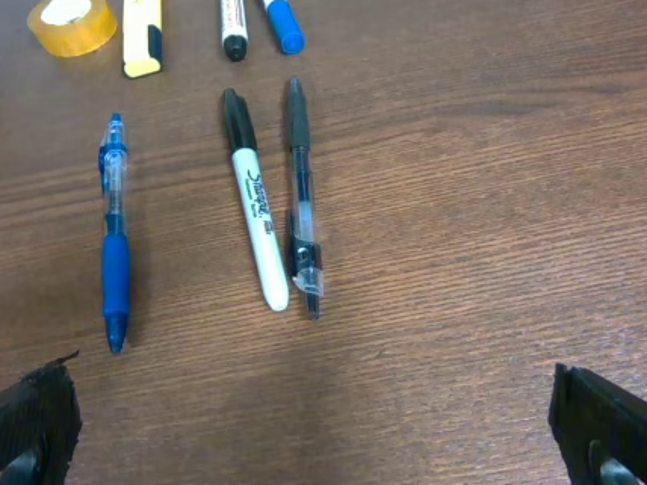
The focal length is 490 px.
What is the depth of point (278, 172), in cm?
25.1
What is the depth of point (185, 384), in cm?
19.8
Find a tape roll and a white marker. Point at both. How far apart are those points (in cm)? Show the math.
Tape roll: pixel (73, 24), depth ≈ 32.3 cm
White marker: pixel (241, 135), depth ≈ 25.6 cm
Gap in the image plane ≈ 14.8 cm
Depth gap = 32.3 - 25.6 = 6.7 cm
Distance = √(gap in the image plane² + depth gap²) = √(14.8² + 6.7²) = 16.2 cm
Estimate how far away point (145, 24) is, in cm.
31.6
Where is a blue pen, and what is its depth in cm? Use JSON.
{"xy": [114, 153], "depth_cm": 26.4}
